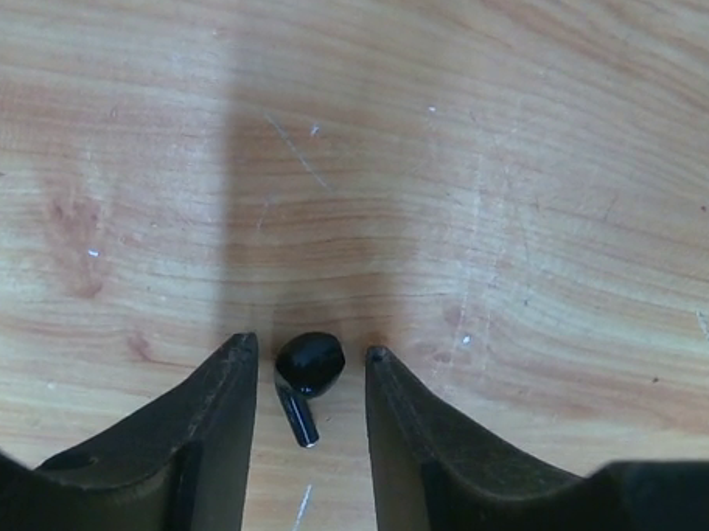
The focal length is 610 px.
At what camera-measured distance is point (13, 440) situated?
156 millimetres

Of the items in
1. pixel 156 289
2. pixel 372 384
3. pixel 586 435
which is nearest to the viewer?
pixel 372 384

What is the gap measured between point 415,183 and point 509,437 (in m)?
0.07

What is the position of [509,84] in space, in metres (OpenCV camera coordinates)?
(0.032, -0.038, 0.131)

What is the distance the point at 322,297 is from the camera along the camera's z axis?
0.15 m

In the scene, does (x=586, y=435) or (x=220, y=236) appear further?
(x=586, y=435)

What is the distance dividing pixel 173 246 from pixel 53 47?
0.05 meters

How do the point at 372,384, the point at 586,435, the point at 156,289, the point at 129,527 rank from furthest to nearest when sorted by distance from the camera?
the point at 586,435 > the point at 156,289 > the point at 372,384 > the point at 129,527

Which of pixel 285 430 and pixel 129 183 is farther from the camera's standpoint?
pixel 285 430

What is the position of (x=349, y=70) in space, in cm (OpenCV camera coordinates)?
(-0.1, -4.1, 12.8)

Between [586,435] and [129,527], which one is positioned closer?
[129,527]

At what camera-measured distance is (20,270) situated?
0.14m

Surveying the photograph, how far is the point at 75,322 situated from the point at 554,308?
0.384 feet

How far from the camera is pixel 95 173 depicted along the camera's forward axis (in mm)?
132

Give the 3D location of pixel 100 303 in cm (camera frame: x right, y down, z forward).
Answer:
(-6.2, 0.9, 14.3)

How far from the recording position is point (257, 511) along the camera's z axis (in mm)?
168

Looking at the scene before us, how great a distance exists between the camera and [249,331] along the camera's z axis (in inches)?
5.82

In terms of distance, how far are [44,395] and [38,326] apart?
0.065 feet

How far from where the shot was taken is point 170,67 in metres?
0.13

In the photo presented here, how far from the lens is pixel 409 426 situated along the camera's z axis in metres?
0.09

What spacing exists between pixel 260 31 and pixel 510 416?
112mm

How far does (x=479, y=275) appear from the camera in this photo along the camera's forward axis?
0.15 metres

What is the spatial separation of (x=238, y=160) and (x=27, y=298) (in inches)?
2.49
